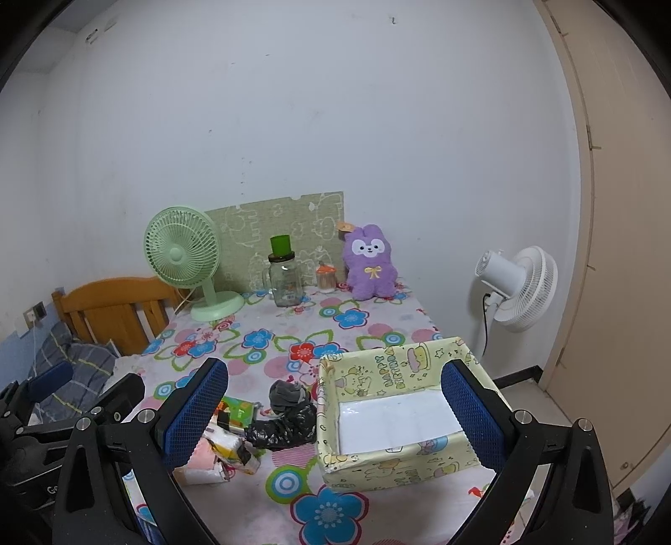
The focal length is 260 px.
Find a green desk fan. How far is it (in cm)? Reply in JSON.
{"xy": [183, 252], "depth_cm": 53.5}
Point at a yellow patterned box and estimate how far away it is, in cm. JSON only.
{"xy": [376, 373], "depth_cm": 33.1}
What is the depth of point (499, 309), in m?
0.71
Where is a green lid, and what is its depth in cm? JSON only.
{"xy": [280, 243], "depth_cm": 64.4}
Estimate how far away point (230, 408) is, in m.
0.33
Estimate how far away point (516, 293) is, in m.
0.65
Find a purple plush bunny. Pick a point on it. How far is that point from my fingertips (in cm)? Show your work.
Where the fingertips would meet: pixel (335, 358), depth ≈ 12.9 cm
Purple plush bunny: pixel (367, 252), depth ≈ 69.0 cm
Ahead = object depth - fingertip depth = 69.0 - 12.9 = 56.1 cm
Right of the fingertips ≈ 8.9 cm
Down from the fingertips ≈ -13.1 cm
Straight-line distance = √(ahead² + right² + down²) = √(56.1² + 8.9² + (-13.1)²) = 58.3 cm
